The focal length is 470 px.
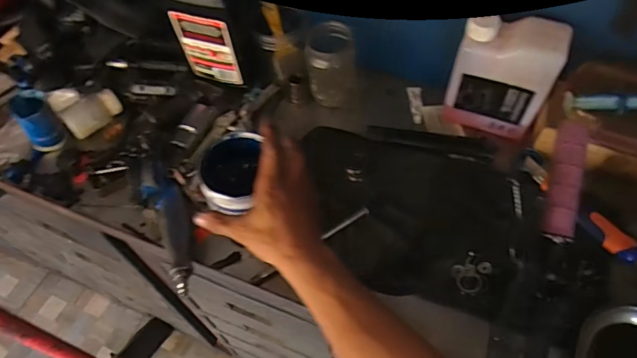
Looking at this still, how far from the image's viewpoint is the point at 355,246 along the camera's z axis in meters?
0.606

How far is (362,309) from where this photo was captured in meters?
0.412

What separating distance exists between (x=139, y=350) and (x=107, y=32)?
909 millimetres

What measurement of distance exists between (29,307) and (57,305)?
0.333ft

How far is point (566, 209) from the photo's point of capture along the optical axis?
47.8 cm

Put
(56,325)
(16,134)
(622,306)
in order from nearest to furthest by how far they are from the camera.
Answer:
(622,306), (16,134), (56,325)

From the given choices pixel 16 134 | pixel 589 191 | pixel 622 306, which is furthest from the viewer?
pixel 16 134

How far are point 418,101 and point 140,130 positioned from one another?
43.6 cm

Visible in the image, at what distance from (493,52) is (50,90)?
0.672 metres

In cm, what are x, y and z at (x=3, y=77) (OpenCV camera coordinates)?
(-52.9, -17.0, 78.7)

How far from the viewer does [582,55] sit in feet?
2.007

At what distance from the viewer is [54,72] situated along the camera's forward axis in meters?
0.757

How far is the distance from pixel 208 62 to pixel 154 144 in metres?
0.153

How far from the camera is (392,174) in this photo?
67.5cm

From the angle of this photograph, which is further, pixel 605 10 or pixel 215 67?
pixel 215 67

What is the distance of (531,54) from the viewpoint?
56.1 cm

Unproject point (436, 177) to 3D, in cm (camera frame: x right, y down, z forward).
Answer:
(16.9, -0.2, 66.8)

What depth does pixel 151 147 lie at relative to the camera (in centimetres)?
69.7

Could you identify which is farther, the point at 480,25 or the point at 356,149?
the point at 356,149

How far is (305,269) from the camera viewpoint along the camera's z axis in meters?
0.456

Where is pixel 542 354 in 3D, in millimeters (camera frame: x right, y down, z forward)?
(229, 179, 477)

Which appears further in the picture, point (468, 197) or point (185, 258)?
point (468, 197)

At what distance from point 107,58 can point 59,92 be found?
94 millimetres
